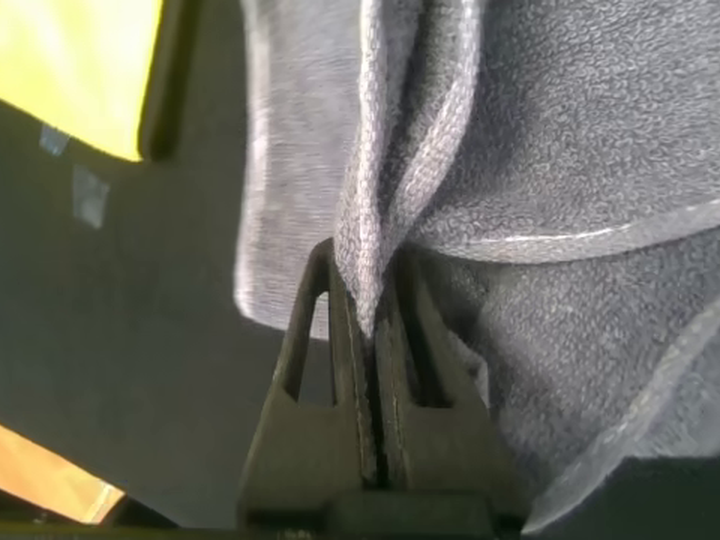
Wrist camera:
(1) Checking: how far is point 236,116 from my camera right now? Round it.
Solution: 20 centimetres
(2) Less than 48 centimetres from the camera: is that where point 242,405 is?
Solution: yes
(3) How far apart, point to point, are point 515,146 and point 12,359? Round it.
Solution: 31 centimetres
